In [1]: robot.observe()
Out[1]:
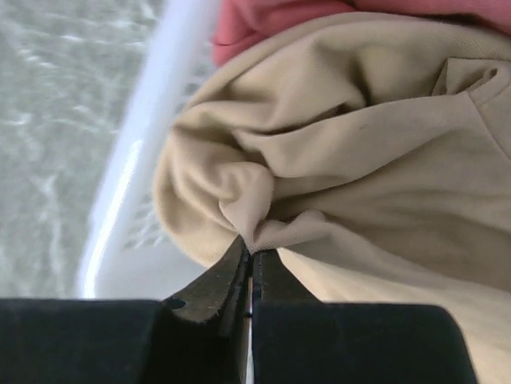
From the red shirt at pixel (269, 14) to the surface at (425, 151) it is 3.1 inches.
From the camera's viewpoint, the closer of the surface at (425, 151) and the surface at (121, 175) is the surface at (425, 151).
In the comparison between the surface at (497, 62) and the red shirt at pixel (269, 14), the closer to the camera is the surface at (497, 62).
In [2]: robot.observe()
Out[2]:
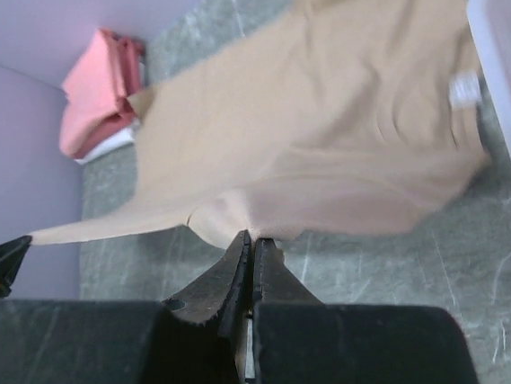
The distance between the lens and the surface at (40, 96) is 37.4 inches.
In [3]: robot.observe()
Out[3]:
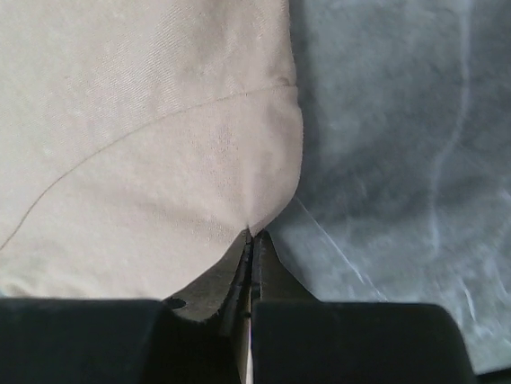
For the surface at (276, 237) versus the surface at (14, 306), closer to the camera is the surface at (14, 306).
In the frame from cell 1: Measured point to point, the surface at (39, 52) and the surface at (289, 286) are 13.8 inches apart.
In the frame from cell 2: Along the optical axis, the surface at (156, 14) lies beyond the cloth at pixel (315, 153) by 11.0 inches.
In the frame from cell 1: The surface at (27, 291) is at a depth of 15.3 inches.
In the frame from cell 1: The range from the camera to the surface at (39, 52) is 12.9 inches.
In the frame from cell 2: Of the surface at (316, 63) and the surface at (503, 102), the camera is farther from the surface at (316, 63).
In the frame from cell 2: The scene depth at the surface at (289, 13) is 22.4 inches.
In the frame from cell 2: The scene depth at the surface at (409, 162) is 15.5 inches.
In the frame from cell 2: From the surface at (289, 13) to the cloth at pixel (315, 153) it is 10.0 inches.
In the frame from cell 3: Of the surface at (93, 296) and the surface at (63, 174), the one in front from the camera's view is the surface at (63, 174).
